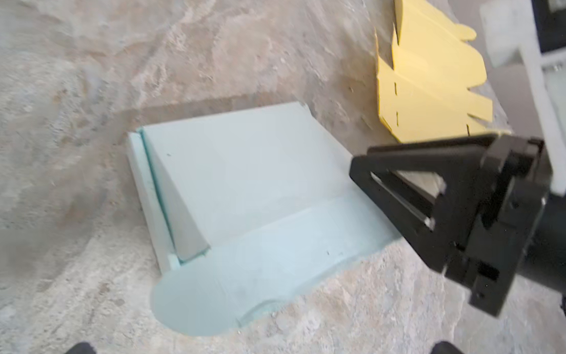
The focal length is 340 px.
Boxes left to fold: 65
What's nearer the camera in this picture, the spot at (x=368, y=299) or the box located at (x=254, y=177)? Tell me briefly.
That's the box located at (x=254, y=177).
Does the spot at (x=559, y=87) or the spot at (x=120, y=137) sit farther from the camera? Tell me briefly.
The farther one is the spot at (x=120, y=137).
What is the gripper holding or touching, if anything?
It appears to be touching the edge of the pale blue folded box.
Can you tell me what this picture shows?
A black gripper is at a pale blue, partly folded box on a mottled stone-look surface, with a yellow cut-out piece of card or similar material lying nearby.
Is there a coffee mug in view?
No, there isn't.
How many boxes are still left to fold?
65 boxes
